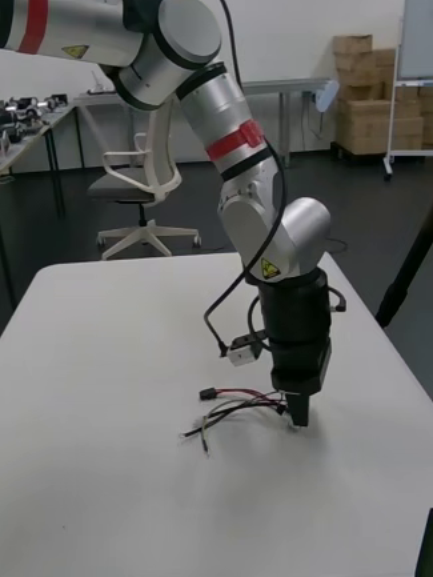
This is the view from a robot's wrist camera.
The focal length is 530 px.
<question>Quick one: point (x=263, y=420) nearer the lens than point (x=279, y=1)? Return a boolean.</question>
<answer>True</answer>
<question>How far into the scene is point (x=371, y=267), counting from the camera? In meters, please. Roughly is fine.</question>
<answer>3.0 metres.</answer>
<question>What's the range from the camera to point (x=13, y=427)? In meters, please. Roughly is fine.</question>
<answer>0.8 metres.</answer>
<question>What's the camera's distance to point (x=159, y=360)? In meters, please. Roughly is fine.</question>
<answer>0.9 metres.</answer>
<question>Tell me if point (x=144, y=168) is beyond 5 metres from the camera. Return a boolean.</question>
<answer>False</answer>
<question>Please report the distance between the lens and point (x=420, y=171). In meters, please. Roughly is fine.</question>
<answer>4.7 metres.</answer>
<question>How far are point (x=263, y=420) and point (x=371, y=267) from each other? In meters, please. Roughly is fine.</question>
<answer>2.4 metres.</answer>
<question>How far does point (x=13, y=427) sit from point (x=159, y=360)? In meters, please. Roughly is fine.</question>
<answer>0.3 metres.</answer>
